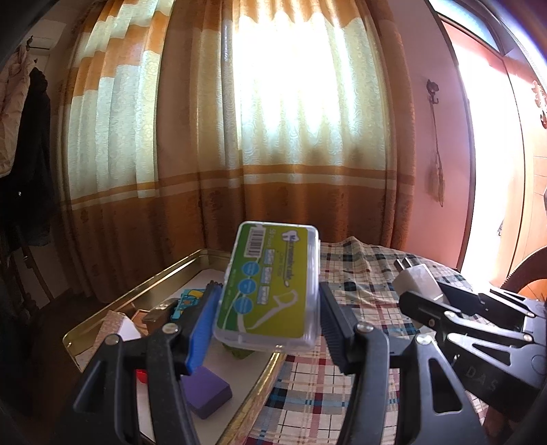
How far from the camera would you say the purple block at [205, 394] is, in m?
0.126 meters
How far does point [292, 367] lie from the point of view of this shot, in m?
0.188 meters
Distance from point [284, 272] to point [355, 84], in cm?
81.2 centimeters
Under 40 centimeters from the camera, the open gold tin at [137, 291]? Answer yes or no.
yes
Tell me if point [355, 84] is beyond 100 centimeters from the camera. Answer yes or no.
no
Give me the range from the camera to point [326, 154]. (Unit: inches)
26.0 inches
